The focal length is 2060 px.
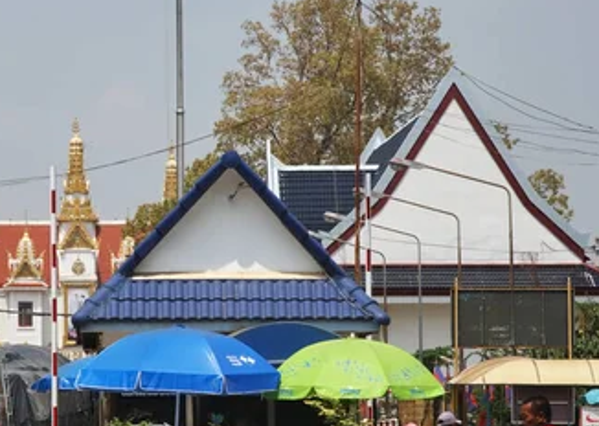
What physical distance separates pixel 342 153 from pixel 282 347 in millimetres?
45581

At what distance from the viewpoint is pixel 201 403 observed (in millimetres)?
27458

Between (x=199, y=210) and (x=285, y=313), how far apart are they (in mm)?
1976

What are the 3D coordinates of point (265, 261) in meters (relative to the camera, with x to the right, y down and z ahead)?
(-0.46, 0.66, 27.84)

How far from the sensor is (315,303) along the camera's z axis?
27.1 meters

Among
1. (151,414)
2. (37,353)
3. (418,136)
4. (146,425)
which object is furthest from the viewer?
(418,136)

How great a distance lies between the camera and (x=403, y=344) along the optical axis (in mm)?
64214

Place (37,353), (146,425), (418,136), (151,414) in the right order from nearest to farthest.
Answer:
(146,425) < (151,414) < (37,353) < (418,136)

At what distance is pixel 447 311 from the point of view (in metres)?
64.5

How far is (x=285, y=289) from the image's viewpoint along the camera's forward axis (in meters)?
27.4

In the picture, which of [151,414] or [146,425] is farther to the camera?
[151,414]

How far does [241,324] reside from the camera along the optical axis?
27.0m

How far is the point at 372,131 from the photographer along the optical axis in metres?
72.2

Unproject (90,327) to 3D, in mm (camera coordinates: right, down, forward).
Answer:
(-2697, 1485, 26571)

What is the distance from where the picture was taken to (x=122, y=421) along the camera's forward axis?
78.9 ft

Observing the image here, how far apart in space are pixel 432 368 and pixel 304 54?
14.2 m

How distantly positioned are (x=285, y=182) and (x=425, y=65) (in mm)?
7016

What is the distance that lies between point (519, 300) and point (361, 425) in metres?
24.4

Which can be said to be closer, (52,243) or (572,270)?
(52,243)

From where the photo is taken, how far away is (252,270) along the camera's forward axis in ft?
91.2

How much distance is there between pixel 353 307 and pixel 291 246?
1.43 metres

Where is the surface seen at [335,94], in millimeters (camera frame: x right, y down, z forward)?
(1196, -3957, 68728)
